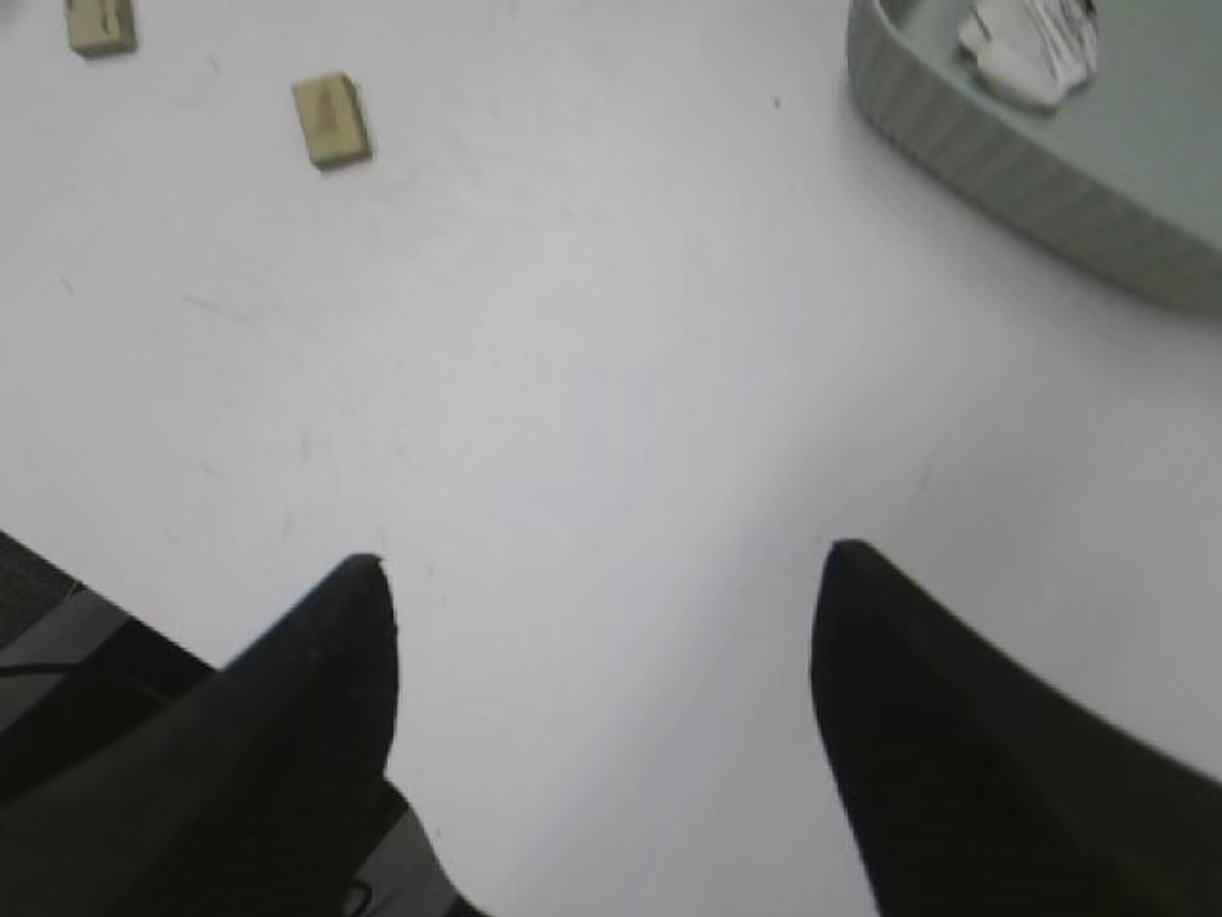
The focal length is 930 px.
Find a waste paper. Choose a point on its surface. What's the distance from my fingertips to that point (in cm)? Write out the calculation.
Where the fingertips would meet: at (606, 620), depth: about 12.1 cm
Waste paper: at (1033, 50), depth: about 33.7 cm
Ahead = object depth - fingertip depth = 33.7 - 12.1 = 21.6 cm
Right of the fingertips: about 15.0 cm
Down from the fingertips: about -15.8 cm
Straight-line distance = sqrt(ahead^2 + right^2 + down^2) = sqrt(21.6^2 + 15.0^2 + (-15.8)^2) = 30.7 cm
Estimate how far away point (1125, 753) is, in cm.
7.5
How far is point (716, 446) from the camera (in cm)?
35.6
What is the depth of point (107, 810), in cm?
6.7
